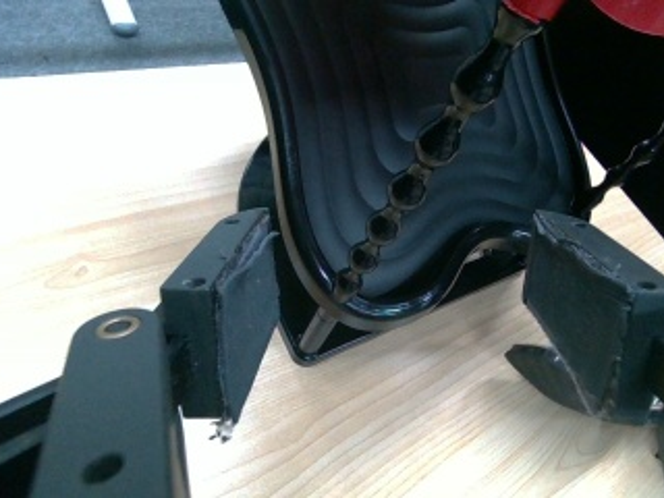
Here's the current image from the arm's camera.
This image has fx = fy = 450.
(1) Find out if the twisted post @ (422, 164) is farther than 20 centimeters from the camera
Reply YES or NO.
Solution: NO
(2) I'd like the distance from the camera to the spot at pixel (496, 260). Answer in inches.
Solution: 17.3 inches
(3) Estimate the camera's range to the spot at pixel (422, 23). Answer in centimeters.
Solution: 32.3 centimeters
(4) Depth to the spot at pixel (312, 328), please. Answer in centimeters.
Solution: 30.9 centimeters
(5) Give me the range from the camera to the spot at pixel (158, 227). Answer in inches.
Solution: 14.9 inches
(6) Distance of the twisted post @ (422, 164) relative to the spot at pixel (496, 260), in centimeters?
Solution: 30.4 centimeters
